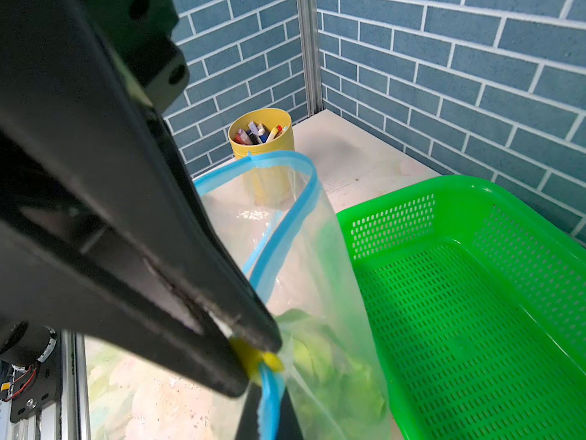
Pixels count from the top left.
Estimate the distance between the camera and pixel (247,42). I need it in metres.

0.683m

Checking: how far is pixel (484,19) from my camera right now, in metres?

0.443m

Report the depth value at pixel (279,99). I need it in metres.

0.814m

camera distance: pixel (382,246) less than pixel (402,185)?

yes

How far from pixel (279,99) is pixel (382,246), in metres?

0.510m

Tell me if pixel (262,407) is farther away than pixel (518,385).

no

